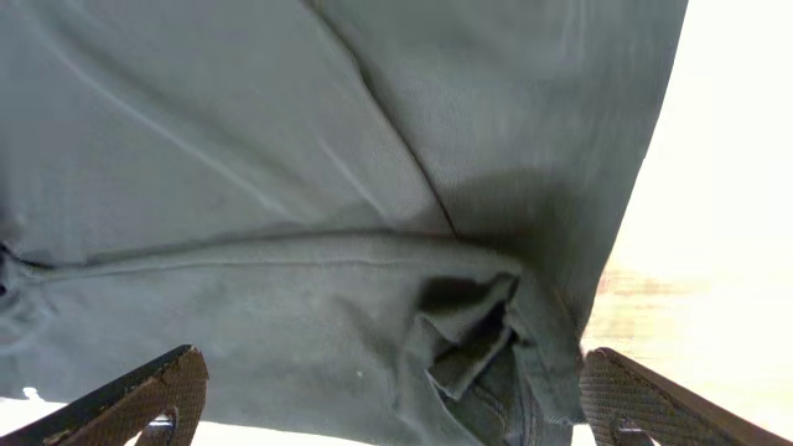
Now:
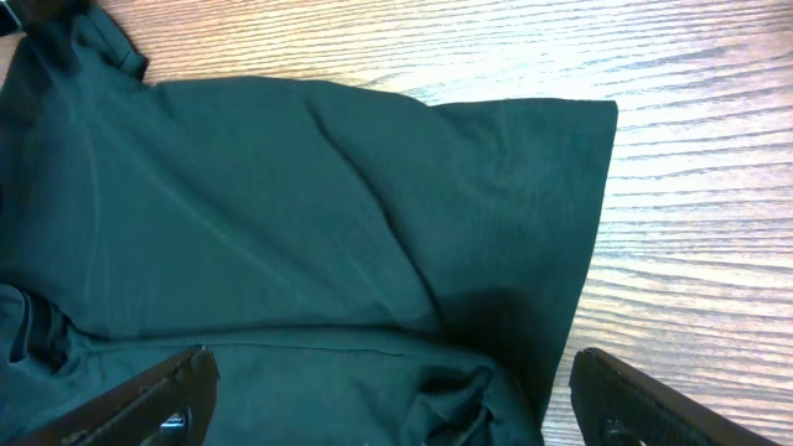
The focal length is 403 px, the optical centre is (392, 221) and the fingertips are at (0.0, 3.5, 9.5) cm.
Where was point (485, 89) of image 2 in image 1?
out of view
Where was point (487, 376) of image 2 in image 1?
[510, 285]
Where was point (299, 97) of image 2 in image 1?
out of view
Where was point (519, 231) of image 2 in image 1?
[554, 85]
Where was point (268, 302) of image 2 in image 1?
[229, 211]
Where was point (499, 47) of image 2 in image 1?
out of view
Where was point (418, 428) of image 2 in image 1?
[420, 352]
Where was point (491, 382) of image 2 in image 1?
[516, 292]
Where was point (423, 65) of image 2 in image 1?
out of view
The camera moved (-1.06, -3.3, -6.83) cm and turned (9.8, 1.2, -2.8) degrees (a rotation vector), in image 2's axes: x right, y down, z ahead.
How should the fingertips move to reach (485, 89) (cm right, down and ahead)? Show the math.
In image 1: out of view, so can't triangulate
Estimated depth ≈ 26.3 cm
Right of the camera = (x - centre x) × depth / focal length = (485 - 392) × 26.3 / 403 = 6.1 cm
Down from the camera = (y - centre y) × depth / focal length = (89 - 221) × 26.3 / 403 = -8.6 cm
Offset = (right, down, depth) - fingertips = (6.1, -8.6, 26.3) - (0.0, 3.5, 9.5) = (6.1, -12.1, 16.8) cm
Between the fingers? no
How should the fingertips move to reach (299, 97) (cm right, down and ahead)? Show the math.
In image 1: out of view, so can't triangulate
Estimated depth ≈ 29.1 cm
Right of the camera = (x - centre x) × depth / focal length = (299 - 392) × 29.1 / 403 = -6.7 cm
Down from the camera = (y - centre y) × depth / focal length = (97 - 221) × 29.1 / 403 = -9.0 cm
Offset = (right, down, depth) - fingertips = (-6.7, -9.0, 29.1) - (0.0, 3.5, 9.5) = (-6.7, -12.5, 19.6) cm
Between the fingers? no
